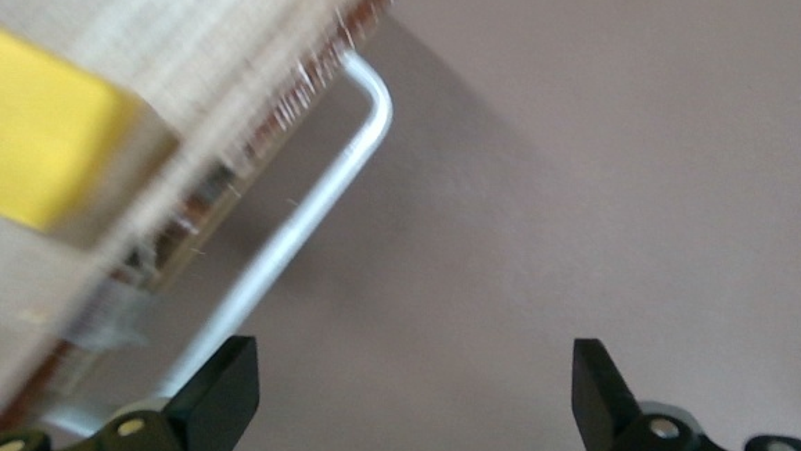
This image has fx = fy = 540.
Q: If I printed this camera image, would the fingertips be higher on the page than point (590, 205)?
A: Nope.
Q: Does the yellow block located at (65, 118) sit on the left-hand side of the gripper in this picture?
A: Yep.
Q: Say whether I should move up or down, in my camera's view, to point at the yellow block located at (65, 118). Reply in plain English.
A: Up, in its own frame.
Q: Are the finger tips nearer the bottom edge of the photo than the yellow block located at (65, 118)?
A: Yep.
